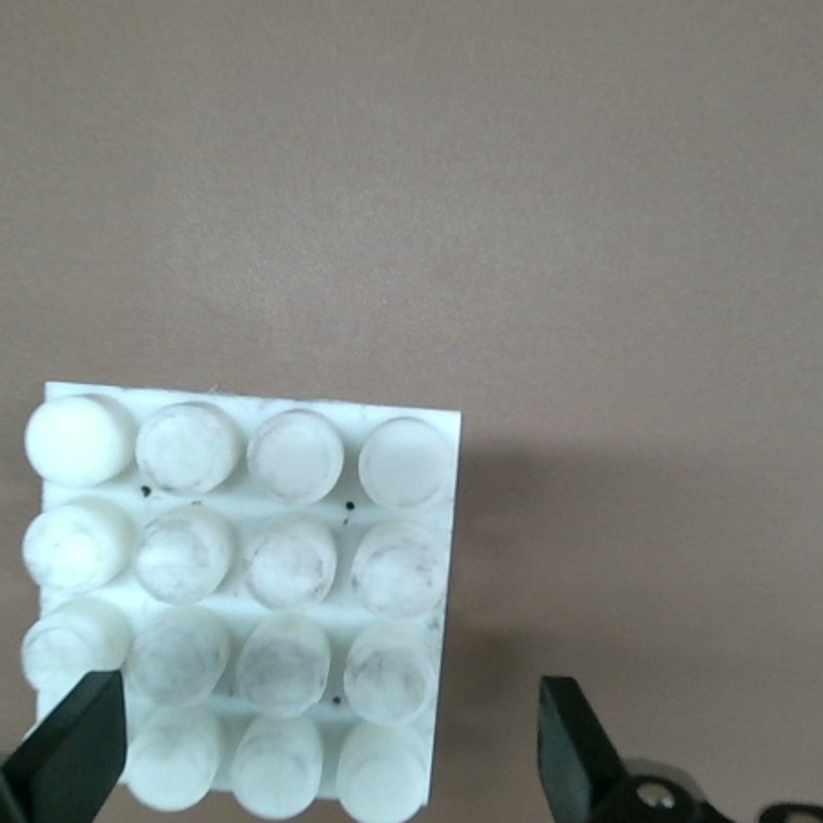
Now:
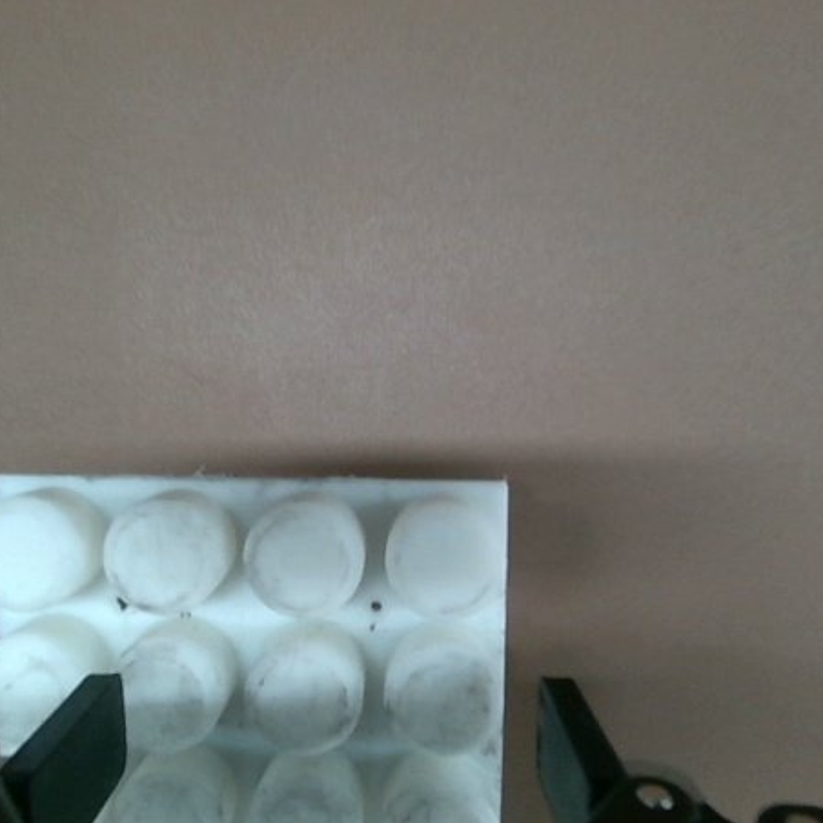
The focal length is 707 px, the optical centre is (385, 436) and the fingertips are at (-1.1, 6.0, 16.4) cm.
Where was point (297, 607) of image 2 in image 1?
[287, 495]
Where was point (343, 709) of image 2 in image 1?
[319, 577]
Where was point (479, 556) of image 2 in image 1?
[433, 465]
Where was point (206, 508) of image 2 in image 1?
[219, 416]
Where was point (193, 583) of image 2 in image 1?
[206, 472]
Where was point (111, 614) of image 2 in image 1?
[137, 499]
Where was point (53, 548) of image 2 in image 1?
[96, 439]
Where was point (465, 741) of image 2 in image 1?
[412, 608]
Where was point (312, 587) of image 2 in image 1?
[300, 480]
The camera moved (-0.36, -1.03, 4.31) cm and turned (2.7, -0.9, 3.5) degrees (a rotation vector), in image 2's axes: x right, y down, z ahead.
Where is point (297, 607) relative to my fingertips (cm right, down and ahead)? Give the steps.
In image 1: (287, 495)
Lens distortion: small
Corrected for the turn = (287, 495) rotated by (-2.7, 0.9, -3.5) degrees = (303, 534)
Shift in y = 534 - 607 = -73 px
Pixels from centre = 534 - 436 = 98 px
Depth = (focal length × move down - pixels from centre × move ahead) / shift = (707 × (-1.03) - 98 × 4.31) / (-73) = (-728.21 - 422.38) / (-73) = -1150.59 / (-73) = 15.8 cm
Right of the camera = (x - centre x) × depth / focal length = (297 - 385) × 15.8 / 707 = -2.0 cm
Down from the camera = (y - centre y) × depth / focal length = (607 - 436) × 15.8 / 707 = 3.8 cm
Offset = (right, down, depth) - fingertips = (-2.0, 3.8, 15.8) - (-1.1, 6.0, 16.4) = (-0.9, -2.2, -0.6) cm
If I closed now, would that point be between the fingertips? no
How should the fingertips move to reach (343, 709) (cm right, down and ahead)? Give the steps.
In image 1: (319, 577)
Lens distortion: small
Corrected for the turn = (319, 577) rotated by (-2.7, 0.9, -3.5) degrees = (339, 615)
Shift in y = 615 - 709 = -94 px
Pixels from centre = 615 - 436 = 179 px
Depth = (focal length × move down - pixels from centre × move ahead) / shift = (707 × (-1.03) - 179 × 4.31) / (-94) = (-728.21 - 771.49) / (-94) = -1499.7 / (-94) = 16.0 cm
Right of the camera = (x - centre x) × depth / focal length = (343 - 385) × 16.0 / 707 = -1.0 cm
Down from the camera = (y - centre y) × depth / focal length = (709 - 436) × 16.0 / 707 = 6.2 cm
Offset = (right, down, depth) - fingertips = (-1.0, 6.2, 16.0) - (-1.1, 6.0, 16.4) = (0.1, 0.2, -0.4) cm
If I closed now, would that point be between the fingertips? yes
